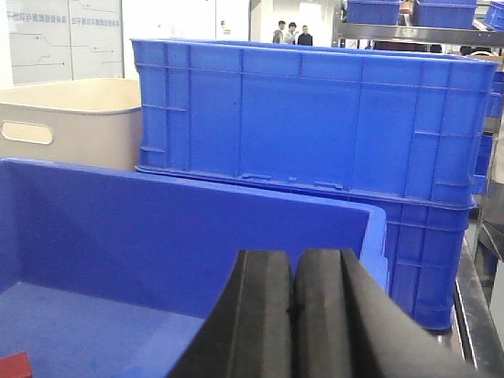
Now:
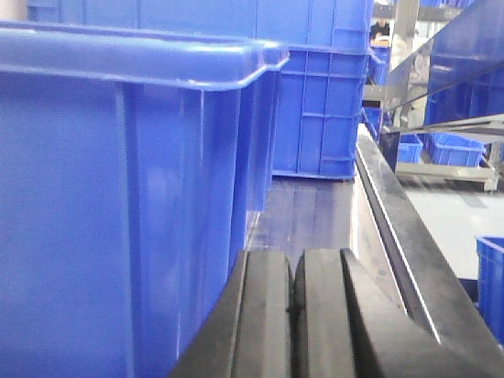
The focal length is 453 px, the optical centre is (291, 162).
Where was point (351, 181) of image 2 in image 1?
[446, 331]
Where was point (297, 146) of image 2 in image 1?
[390, 291]
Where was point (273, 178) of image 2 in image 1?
hidden
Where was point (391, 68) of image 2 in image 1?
[491, 174]
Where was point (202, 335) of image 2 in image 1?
on the gripper
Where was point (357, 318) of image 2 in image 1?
on the gripper
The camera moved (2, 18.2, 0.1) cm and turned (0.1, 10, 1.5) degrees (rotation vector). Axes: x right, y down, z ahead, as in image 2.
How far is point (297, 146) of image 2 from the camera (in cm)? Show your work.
Match in image 1: (390, 291)
Lens distortion: small
With the camera's turn undone = (390, 291) rotated by (-0.1, -10, -1.5) degrees = (313, 287)
Disparity in y = 287 − 146 = 141 px
Pixels from centre = 287 − 162 = 125 px
Depth = (focal length × move down − pixels from centre × move ahead) ÷ disparity = (453 × 18.2 − 125 × 0.1) ÷ 141 = (8244.6 − 12.5) ÷ 141 = 8232.1 ÷ 141 = 58.4 cm
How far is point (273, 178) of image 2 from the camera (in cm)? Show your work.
Match in image 1: hidden, so can't triangulate
Depth ≈ 58.7 cm
